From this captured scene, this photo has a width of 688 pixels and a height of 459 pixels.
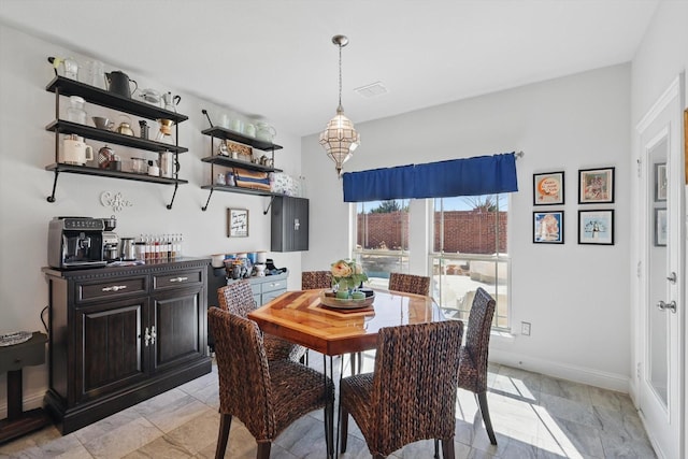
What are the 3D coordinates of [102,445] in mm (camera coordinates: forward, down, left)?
(2078, 1402, 1566)

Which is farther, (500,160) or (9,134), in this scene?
(500,160)

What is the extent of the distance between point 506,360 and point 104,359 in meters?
3.58

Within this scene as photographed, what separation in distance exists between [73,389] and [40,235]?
118 cm

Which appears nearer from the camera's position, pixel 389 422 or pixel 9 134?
pixel 389 422

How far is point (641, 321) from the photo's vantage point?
7.89ft

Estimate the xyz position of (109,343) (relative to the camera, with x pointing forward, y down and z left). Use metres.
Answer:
(2.41, 0.86, 1.77)

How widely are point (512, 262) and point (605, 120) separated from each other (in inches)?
58.9

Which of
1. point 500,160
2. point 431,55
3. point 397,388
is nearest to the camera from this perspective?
point 397,388

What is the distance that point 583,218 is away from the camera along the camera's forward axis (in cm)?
291

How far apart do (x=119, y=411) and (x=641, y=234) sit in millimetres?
4184

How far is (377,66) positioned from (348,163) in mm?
1684

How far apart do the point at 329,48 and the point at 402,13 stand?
0.65 m

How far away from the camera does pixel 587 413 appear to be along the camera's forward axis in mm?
2414

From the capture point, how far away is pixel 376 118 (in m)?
4.14

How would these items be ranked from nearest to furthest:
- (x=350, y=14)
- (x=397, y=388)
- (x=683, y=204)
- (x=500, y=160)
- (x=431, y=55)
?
(x=397, y=388) < (x=683, y=204) < (x=350, y=14) < (x=431, y=55) < (x=500, y=160)

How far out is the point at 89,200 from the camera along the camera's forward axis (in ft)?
8.91

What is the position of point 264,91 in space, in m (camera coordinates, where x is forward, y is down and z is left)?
(3.38, -1.45, 0.83)

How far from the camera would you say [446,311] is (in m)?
3.71

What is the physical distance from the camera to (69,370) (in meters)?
2.21

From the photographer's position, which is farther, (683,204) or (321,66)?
(321,66)

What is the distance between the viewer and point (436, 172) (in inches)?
142

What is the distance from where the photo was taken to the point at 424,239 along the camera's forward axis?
3.83m
